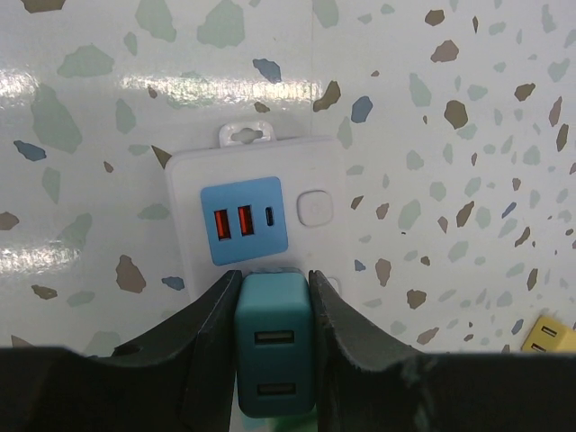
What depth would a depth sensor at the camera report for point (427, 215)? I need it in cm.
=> 23.4cm
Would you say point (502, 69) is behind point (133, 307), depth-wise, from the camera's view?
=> yes
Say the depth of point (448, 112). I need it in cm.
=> 21.8cm
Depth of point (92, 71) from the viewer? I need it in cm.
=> 14.3cm
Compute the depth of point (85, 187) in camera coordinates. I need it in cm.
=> 15.3cm
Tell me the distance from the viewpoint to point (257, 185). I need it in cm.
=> 14.6cm
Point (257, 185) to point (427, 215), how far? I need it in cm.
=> 13.6cm
